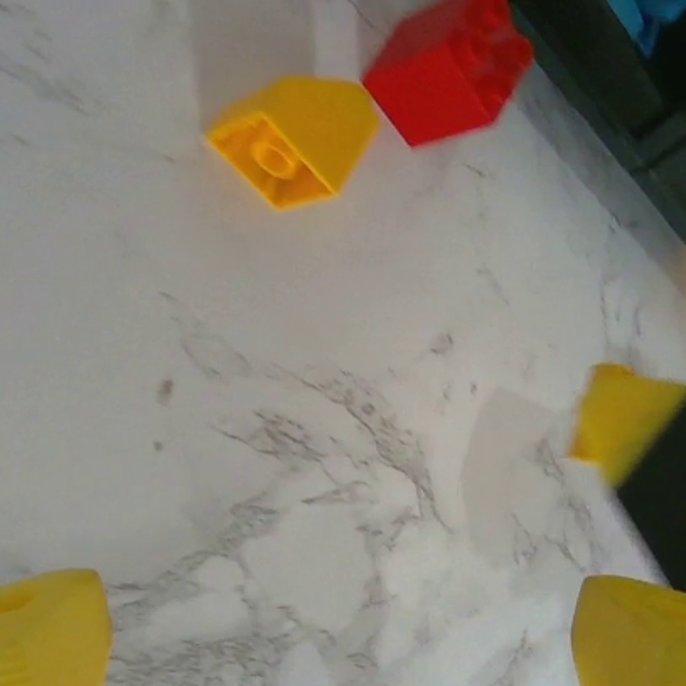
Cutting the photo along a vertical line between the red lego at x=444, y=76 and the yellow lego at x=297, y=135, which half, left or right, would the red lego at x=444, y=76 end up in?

Right.

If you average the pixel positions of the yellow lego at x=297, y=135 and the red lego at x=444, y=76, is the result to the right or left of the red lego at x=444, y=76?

Left.

